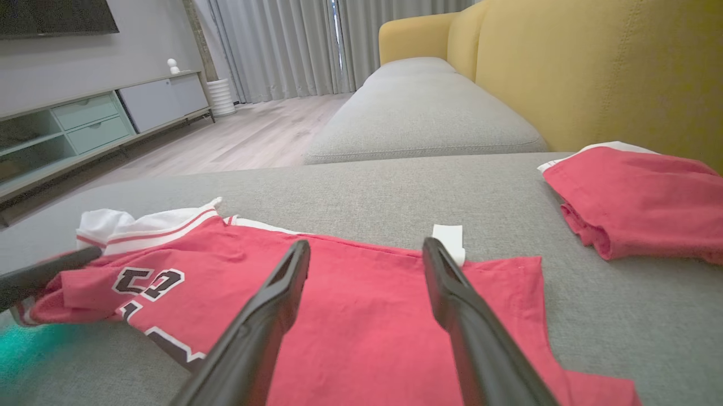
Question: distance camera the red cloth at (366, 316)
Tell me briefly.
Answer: The red cloth at (366, 316) has a depth from the camera of 6.9 in.

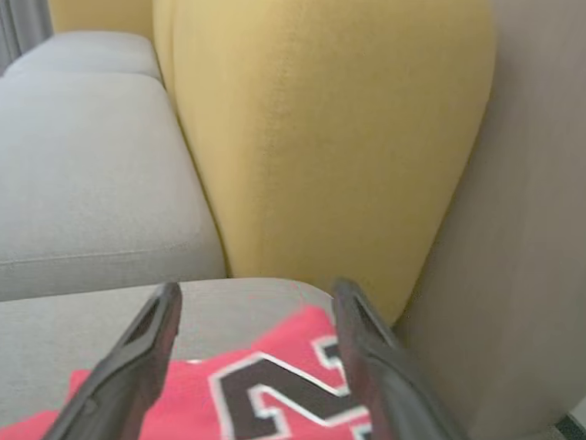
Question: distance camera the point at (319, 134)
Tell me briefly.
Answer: The point at (319, 134) has a depth from the camera of 16.8 in.

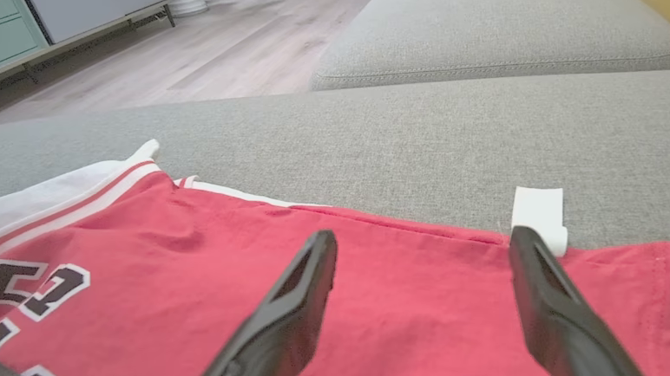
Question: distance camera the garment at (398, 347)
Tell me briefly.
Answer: The garment at (398, 347) has a depth from the camera of 6.1 in.

